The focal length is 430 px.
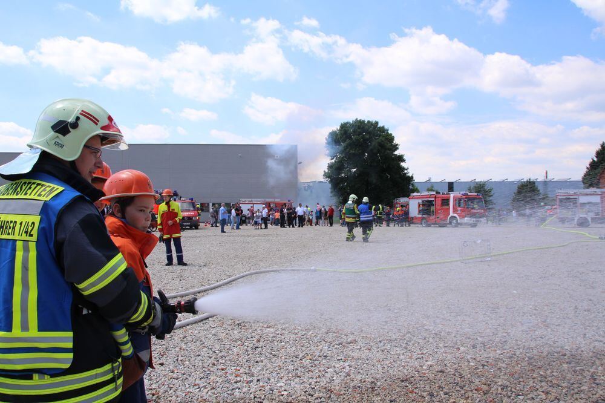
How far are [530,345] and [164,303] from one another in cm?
360

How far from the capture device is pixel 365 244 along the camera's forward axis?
48.2 feet

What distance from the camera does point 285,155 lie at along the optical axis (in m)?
48.8

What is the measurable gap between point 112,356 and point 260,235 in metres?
20.0

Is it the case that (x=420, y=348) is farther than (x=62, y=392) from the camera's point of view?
Yes

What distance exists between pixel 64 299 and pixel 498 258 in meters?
10.0

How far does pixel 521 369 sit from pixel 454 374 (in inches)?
23.5

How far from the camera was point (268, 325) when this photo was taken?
4895mm

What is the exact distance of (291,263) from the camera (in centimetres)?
973

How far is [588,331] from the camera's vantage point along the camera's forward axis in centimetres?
454

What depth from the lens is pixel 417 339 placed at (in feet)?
14.2

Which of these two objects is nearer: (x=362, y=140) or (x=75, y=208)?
(x=75, y=208)

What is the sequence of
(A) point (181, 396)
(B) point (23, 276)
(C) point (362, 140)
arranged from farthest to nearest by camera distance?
(C) point (362, 140) → (A) point (181, 396) → (B) point (23, 276)

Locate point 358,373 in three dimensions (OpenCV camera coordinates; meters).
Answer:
(0.46, 1.43, 3.56)

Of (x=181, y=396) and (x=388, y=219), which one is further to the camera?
(x=388, y=219)

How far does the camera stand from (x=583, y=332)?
449cm

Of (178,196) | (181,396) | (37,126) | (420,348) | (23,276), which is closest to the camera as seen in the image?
(23,276)

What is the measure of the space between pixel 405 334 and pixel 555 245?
9.92 m

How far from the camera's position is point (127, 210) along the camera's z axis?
2.46 metres

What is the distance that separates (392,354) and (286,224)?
3211 cm

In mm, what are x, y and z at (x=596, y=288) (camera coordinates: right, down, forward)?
(4504, 1338, 6562)

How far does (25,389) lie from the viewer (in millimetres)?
1396

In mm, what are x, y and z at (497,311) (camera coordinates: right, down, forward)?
(2396, 1360, 5281)
